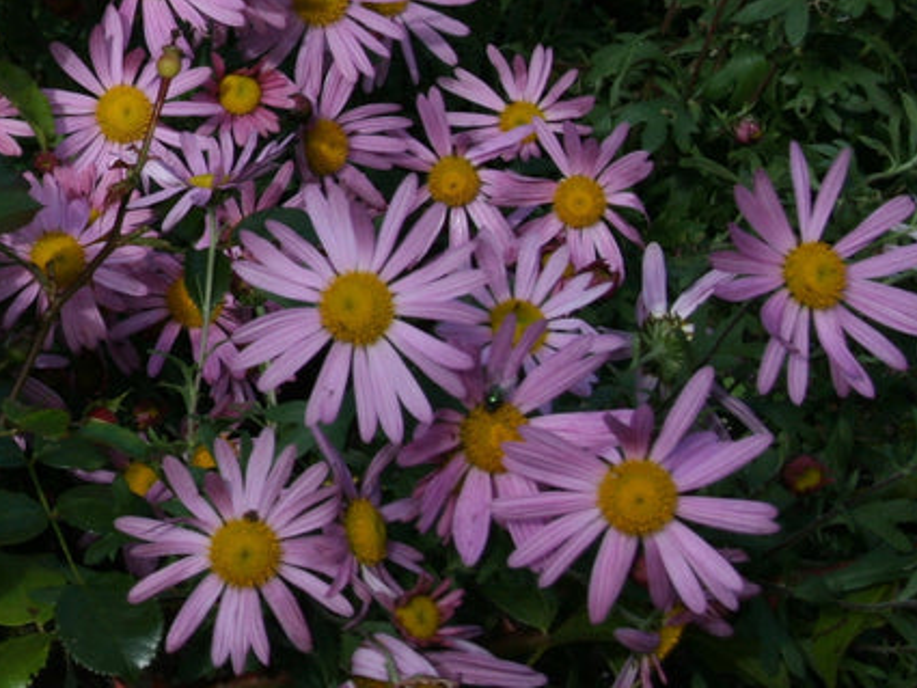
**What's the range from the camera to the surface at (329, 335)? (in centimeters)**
Depth: 41.3 cm.

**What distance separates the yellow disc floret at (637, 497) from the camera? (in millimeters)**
Estimated at 395 mm.

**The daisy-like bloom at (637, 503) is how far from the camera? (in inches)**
About 15.6 in from the camera.

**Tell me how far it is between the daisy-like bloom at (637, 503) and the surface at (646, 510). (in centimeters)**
Around 0.2 cm, point to point.

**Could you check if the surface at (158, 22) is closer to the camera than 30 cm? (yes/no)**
no

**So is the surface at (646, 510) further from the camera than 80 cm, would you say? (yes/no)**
no

